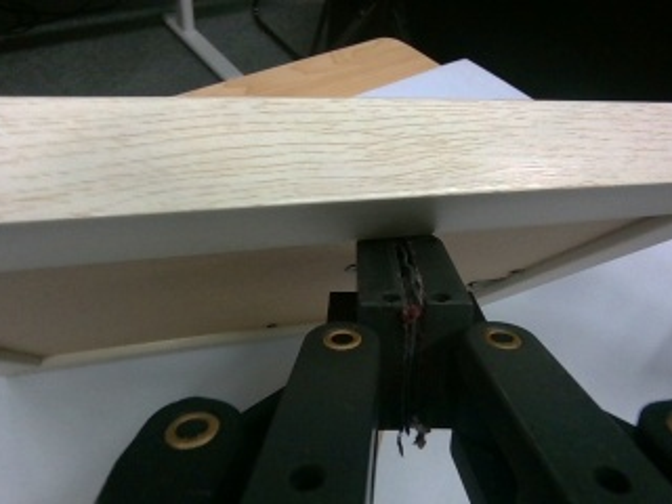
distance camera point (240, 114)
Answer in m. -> about 0.080 meters
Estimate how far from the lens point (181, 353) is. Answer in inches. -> about 9.6 inches
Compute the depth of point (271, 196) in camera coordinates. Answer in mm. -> about 75 millimeters
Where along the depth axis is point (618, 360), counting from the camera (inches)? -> about 11.0 inches
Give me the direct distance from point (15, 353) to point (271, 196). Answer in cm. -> about 19.1 centimeters
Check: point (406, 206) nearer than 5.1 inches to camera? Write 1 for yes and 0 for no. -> 1
